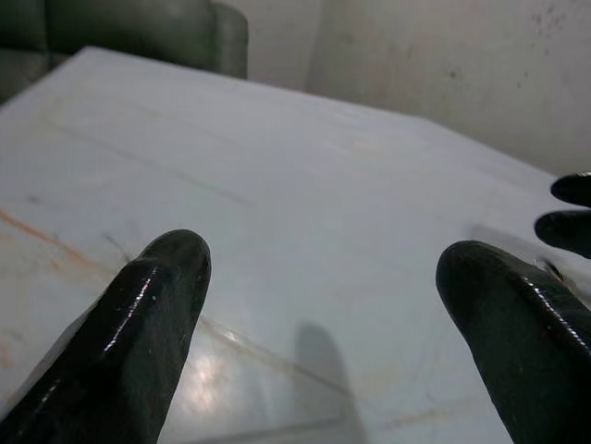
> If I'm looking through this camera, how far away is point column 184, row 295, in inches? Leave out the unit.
3.2
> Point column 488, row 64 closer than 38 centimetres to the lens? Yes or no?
no
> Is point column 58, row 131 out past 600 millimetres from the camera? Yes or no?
no
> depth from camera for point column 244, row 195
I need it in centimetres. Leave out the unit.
28.1
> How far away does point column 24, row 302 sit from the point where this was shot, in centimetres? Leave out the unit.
14.8
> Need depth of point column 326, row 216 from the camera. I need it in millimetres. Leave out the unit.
281
